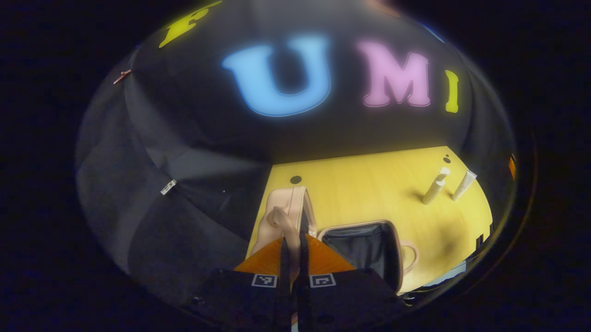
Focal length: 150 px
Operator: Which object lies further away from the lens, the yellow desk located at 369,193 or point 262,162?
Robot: point 262,162
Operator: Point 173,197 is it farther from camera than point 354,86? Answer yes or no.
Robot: Yes.
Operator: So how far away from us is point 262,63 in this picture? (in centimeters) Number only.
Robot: 33.3
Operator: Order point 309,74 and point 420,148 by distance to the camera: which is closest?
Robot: point 309,74
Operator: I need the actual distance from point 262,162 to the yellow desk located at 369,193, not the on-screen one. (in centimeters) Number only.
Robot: 54.0
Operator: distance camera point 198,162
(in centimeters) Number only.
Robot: 62.2
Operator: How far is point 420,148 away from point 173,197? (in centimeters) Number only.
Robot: 138.8
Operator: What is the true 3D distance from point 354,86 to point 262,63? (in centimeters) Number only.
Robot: 32.3
